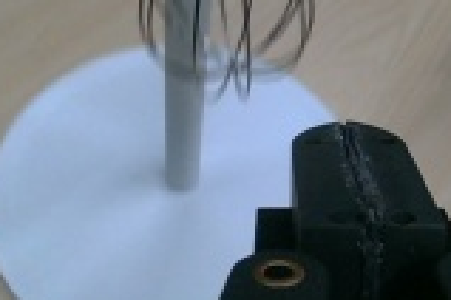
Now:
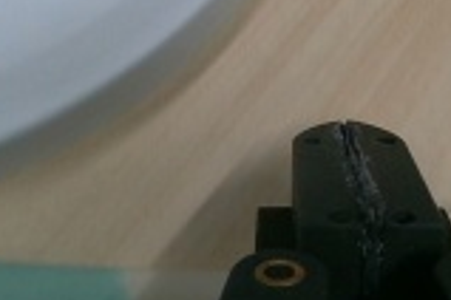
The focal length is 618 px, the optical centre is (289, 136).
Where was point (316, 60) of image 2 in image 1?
out of view
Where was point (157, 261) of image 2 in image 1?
out of view
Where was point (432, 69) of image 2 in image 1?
out of view
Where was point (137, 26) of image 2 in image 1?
out of view
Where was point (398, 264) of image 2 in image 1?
on the gripper
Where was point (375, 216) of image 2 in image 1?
on the gripper
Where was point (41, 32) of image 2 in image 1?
out of view
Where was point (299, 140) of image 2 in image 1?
on the gripper
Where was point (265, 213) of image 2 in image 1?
on the gripper
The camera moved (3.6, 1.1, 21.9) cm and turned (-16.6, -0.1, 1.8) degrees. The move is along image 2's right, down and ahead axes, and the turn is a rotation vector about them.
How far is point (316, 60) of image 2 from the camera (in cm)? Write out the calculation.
Same point in image 1: out of view, so can't triangulate
Estimated depth ≈ 12.5 cm
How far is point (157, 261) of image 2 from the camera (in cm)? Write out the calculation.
Same point in image 1: out of view, so can't triangulate
Estimated depth ≈ 10.8 cm
